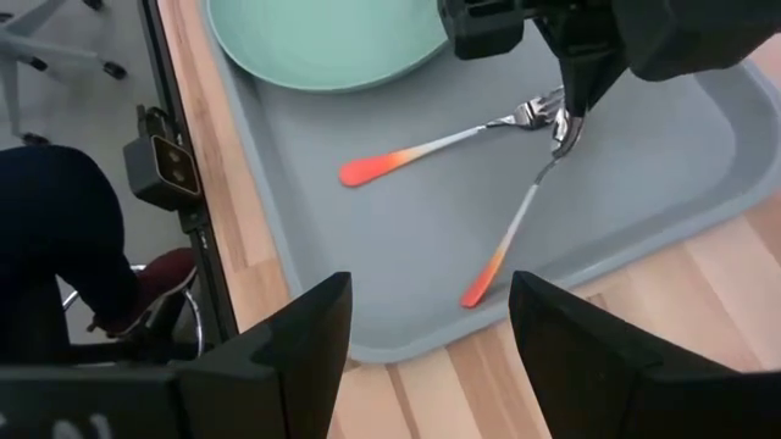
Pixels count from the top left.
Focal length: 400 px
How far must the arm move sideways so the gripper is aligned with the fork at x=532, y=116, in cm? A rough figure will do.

Right 9 cm.

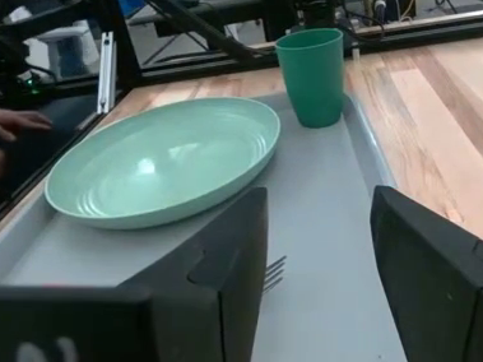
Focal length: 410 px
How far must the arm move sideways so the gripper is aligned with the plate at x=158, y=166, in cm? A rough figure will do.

Left 15 cm.

